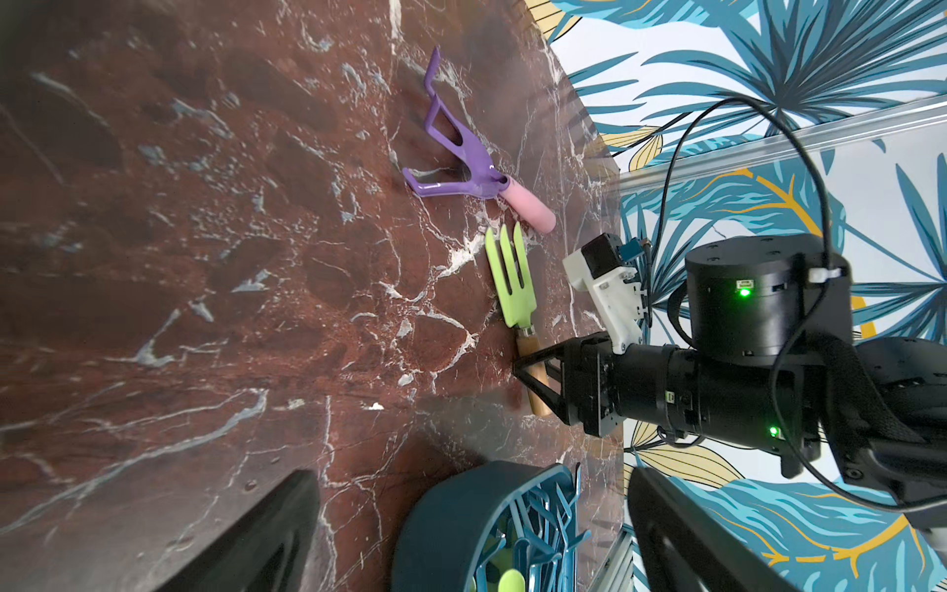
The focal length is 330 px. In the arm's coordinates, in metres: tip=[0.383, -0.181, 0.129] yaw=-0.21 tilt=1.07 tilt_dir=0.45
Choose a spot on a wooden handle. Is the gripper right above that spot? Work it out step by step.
Wooden handle: pixel (528, 344)
Where the gripper would land: (281, 423)
Offset right in the picture ≈ 0.236 m
Offset up in the picture ≈ 0.029 m
Picture right, in the arm's axes = (cos(yaw), sin(yaw)) = (cos(-0.21), sin(-0.21)) = (0.978, -0.208)
Picture up, in the arm's axes = (-sin(yaw), cos(yaw)) = (0.208, 0.978)
Move = offset right * picture right + offset up * picture up = 0.236 * (0.978, -0.208) + 0.029 * (0.208, 0.978) = (0.237, -0.021) m
Goal = tip + move = (0.383, -0.181) + (0.237, -0.021) = (0.620, -0.202) m
Length of the move = sqrt(0.237^2 + (-0.021)^2) = 0.238 m
Lined up (within 0.02 m)? 0.238 >= 0.02, so no
